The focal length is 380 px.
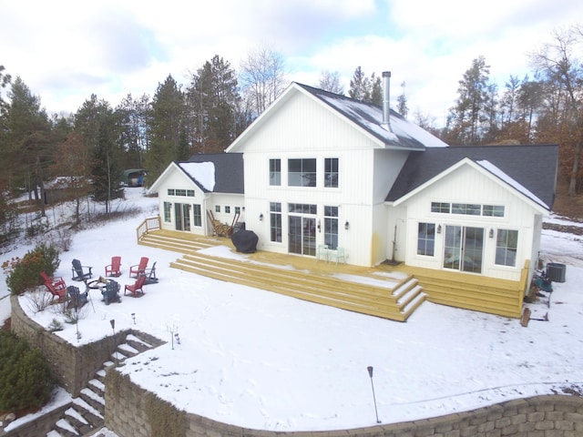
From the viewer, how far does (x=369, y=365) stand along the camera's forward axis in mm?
8625

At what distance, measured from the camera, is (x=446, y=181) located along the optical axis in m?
13.1

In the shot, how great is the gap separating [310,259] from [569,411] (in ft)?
31.6

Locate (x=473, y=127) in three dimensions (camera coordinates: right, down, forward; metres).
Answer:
(19.89, -10.02, 41.69)

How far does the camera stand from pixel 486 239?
12594 millimetres

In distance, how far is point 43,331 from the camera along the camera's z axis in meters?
10.9

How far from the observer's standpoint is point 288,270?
14039mm

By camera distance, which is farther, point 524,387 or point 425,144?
point 425,144

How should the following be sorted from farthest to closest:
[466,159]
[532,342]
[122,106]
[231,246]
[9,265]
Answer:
[122,106], [9,265], [231,246], [466,159], [532,342]

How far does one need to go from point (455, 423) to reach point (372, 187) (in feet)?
27.7

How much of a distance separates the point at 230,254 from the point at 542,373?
38.4ft

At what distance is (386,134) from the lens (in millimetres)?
14469

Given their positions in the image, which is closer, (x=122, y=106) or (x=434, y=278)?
(x=434, y=278)

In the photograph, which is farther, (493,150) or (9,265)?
(9,265)

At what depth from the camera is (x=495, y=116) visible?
1667 inches

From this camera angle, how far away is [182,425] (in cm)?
720

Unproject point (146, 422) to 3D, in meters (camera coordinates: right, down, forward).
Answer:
(-3.05, 4.29, 7.98)

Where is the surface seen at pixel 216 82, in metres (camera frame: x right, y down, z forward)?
(-7.83, -14.19, 39.69)

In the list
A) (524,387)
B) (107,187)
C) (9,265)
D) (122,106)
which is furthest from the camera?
(122,106)

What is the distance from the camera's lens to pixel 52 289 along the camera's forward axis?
41.5 ft

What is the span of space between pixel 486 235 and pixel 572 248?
10.2 meters

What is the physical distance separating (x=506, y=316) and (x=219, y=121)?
32628 mm

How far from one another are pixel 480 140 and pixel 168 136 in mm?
33343
